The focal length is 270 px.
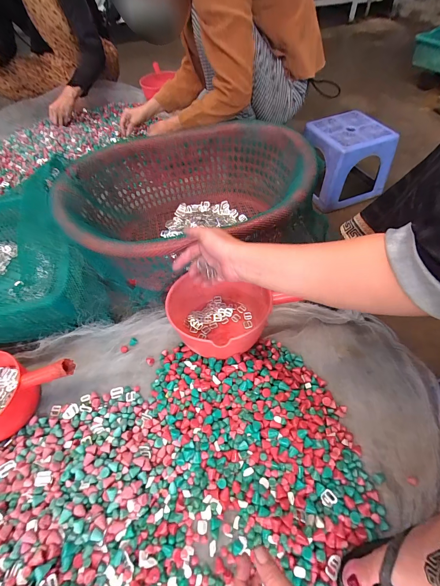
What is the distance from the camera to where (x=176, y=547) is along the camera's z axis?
1.266 feet

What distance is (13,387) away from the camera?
504 mm

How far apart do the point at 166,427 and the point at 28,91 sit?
145.2cm

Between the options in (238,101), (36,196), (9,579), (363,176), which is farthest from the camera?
(363,176)

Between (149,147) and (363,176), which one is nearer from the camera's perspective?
(149,147)

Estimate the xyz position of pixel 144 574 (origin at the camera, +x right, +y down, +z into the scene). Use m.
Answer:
(-0.099, 0.370, 0.361)

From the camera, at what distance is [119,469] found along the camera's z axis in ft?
1.355

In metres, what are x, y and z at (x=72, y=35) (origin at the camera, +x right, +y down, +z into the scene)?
(-0.547, -0.959, 1.023)

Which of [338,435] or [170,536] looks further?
[338,435]

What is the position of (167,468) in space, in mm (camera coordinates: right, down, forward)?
(-82, 276, 432)

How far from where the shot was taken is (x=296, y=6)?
64.7 centimetres

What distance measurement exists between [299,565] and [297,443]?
0.142 metres

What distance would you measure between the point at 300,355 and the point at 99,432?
0.376 m

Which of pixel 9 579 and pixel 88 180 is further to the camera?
pixel 88 180

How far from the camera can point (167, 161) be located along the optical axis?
72.8 centimetres

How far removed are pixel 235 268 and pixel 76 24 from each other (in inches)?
49.76

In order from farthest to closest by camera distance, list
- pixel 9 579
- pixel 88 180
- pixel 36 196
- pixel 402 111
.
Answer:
pixel 402 111
pixel 88 180
pixel 36 196
pixel 9 579

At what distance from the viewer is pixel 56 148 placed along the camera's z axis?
0.921 meters

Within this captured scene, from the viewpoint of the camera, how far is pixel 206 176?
2.526 ft

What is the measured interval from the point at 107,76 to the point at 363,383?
1512 millimetres

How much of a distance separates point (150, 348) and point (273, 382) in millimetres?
249

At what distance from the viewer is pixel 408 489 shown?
15.94 inches

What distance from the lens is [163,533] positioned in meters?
0.391
